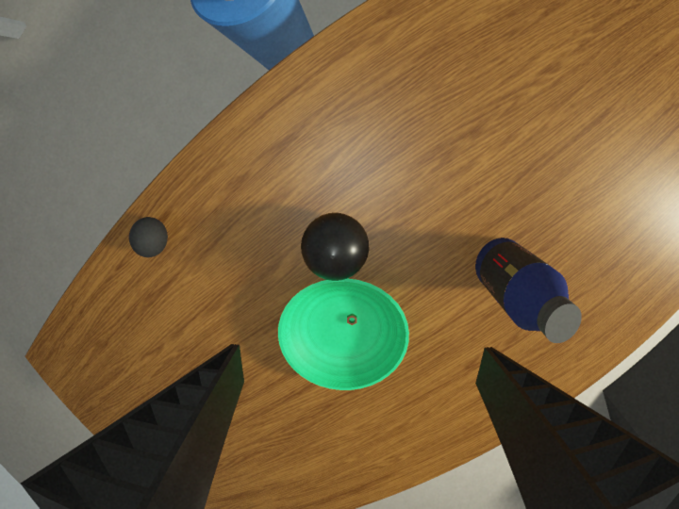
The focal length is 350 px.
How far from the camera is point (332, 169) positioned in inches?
11.85

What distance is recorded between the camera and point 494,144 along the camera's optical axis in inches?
11.23

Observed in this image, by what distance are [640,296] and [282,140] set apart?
45.0cm

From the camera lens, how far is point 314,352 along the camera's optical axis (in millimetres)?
349

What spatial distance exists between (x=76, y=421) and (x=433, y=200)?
222.6 cm

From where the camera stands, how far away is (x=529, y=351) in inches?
13.65

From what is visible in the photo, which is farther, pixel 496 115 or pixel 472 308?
pixel 472 308

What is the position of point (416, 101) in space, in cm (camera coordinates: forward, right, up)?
(27.9, 6.6, 13.2)

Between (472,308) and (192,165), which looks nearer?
(192,165)

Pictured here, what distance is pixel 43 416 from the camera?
151.1 cm

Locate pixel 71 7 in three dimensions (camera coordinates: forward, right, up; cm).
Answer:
(83.6, -104.3, 96.2)

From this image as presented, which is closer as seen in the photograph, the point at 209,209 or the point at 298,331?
the point at 209,209

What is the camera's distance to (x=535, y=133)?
27.9 centimetres

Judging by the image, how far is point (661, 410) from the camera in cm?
89.1

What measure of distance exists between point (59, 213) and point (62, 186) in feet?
0.379

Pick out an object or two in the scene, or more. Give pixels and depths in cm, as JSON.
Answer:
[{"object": "nut", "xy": [354, 321], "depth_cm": 33.6}, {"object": "ball", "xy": [335, 246], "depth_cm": 26.4}, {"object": "bottle", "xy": [528, 289], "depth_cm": 22.4}, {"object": "bowl", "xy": [339, 342], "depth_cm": 34.8}]

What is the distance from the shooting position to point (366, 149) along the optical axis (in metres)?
0.294

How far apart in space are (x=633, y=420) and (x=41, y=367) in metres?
1.850
